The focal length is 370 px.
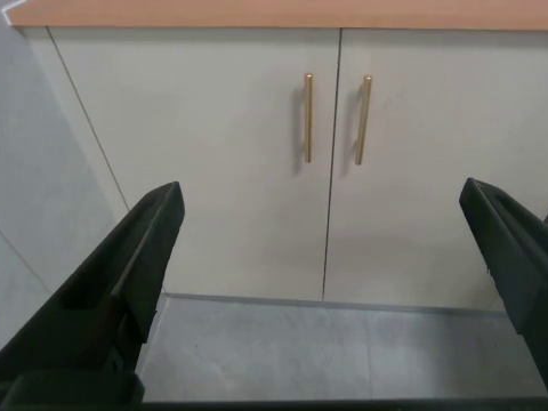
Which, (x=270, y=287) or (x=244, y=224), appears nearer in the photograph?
(x=244, y=224)

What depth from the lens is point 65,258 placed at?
0.638 metres

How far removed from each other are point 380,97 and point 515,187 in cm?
30.6

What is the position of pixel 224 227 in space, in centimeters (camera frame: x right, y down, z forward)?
(-10.1, 4.6, 76.5)

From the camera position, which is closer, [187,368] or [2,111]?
[2,111]

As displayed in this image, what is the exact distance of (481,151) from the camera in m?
0.580

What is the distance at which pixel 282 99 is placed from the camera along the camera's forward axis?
0.556 m

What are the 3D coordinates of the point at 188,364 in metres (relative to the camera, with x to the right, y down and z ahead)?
(-0.212, 0.398, 0.930)

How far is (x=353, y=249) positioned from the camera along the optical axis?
773mm

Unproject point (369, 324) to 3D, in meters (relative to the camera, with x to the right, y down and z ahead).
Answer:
(0.254, 0.319, 0.971)

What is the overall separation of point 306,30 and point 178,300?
0.821 m

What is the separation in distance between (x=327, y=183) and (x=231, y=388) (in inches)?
22.20

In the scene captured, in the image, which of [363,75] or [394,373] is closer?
[363,75]

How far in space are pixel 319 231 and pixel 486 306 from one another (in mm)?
489

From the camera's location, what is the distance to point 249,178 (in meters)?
0.667

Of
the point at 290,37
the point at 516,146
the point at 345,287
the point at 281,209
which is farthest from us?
the point at 345,287

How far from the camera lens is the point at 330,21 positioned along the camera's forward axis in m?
0.468

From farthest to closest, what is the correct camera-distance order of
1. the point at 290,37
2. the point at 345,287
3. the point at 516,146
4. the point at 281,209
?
the point at 345,287 → the point at 281,209 → the point at 516,146 → the point at 290,37

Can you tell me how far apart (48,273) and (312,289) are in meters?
0.542

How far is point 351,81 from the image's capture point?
0.525 metres

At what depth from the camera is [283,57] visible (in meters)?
0.514

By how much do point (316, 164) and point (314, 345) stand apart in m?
0.532

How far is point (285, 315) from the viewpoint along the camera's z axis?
1.005 metres
